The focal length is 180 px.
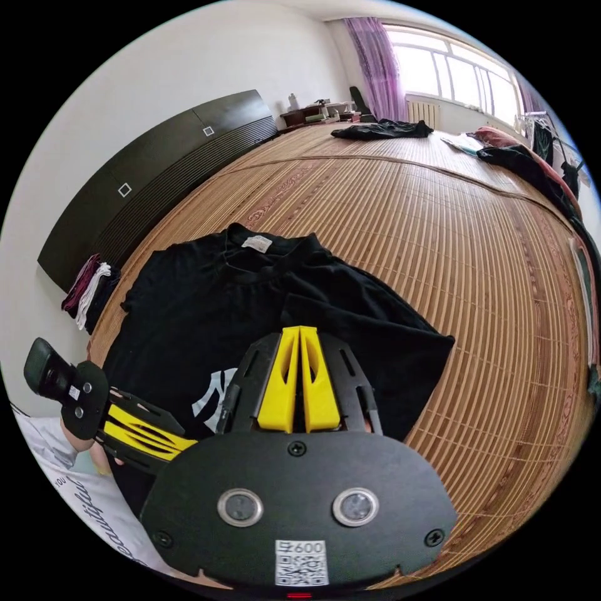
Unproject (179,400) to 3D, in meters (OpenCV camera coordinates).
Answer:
(-0.227, 0.180, 0.266)

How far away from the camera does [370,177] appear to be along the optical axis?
0.417 m

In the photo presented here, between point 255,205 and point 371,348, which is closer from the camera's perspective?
point 371,348

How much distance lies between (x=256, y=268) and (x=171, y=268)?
1.207 feet

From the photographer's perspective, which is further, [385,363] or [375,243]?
[375,243]

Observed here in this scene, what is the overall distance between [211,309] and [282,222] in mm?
272

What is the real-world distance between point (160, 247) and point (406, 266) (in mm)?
970

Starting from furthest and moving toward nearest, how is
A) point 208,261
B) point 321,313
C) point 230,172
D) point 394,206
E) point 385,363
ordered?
point 230,172, point 208,261, point 394,206, point 321,313, point 385,363

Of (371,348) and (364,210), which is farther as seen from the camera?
(364,210)

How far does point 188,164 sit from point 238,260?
169.4 cm

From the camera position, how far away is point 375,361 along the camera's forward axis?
0.678 feet

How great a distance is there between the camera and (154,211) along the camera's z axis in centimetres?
112.6

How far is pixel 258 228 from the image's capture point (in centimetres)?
43.7

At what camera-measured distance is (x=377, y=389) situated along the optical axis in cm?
18.9

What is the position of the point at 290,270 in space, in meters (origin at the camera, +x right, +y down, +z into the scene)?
(-0.012, -0.066, 0.312)

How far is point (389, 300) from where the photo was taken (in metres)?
0.236

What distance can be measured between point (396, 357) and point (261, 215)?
0.486 meters

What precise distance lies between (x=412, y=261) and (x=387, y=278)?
2.39 inches

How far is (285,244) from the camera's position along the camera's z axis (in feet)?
1.165

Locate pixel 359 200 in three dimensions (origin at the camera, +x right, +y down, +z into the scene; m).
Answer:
(0.154, -0.268, 0.377)

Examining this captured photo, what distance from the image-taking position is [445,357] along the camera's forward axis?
17.2 centimetres

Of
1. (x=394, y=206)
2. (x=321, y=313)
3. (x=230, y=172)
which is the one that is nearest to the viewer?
(x=321, y=313)

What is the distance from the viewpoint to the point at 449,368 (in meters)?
0.177
